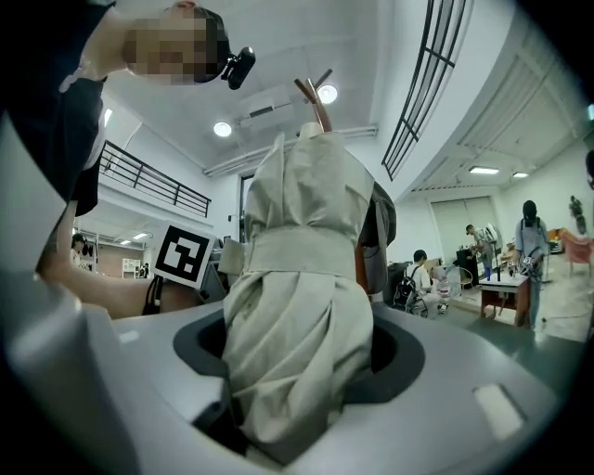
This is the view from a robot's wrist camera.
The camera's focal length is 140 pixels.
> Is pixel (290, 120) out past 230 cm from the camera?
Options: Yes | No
Yes
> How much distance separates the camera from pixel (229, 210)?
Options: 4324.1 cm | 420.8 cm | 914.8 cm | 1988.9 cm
420.8 cm
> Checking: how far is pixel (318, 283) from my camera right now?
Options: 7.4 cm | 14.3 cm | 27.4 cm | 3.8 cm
7.4 cm
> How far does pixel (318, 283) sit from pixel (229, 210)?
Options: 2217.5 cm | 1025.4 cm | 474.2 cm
474.2 cm
